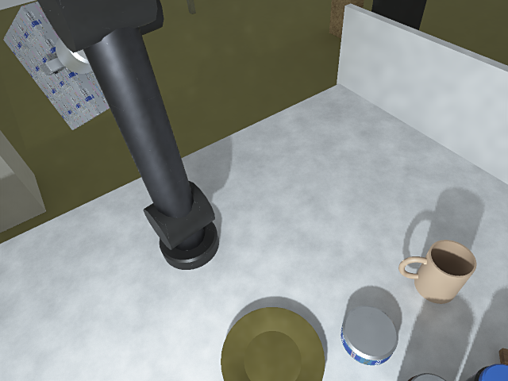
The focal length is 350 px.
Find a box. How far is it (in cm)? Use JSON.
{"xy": [66, 84], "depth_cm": 71.0}
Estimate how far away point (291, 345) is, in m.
0.58
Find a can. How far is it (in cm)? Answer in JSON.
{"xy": [369, 335], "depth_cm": 55.0}
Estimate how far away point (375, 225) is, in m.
0.73
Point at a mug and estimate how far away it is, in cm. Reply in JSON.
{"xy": [435, 279], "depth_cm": 56.9}
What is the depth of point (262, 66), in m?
2.39
